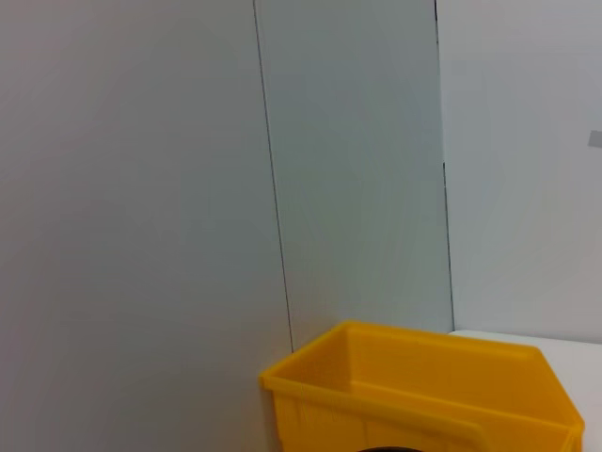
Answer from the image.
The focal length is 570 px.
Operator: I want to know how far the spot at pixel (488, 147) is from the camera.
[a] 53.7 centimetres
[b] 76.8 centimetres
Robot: b
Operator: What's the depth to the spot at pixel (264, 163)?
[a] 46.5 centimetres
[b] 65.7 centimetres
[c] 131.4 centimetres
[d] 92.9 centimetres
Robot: a
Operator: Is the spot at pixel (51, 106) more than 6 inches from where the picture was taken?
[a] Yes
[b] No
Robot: a
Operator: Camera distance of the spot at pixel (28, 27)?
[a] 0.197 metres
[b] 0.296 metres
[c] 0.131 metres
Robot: b
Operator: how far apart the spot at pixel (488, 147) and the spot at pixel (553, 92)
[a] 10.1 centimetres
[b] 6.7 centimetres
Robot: a
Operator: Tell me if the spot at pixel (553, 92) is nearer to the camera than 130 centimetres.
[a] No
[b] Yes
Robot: b
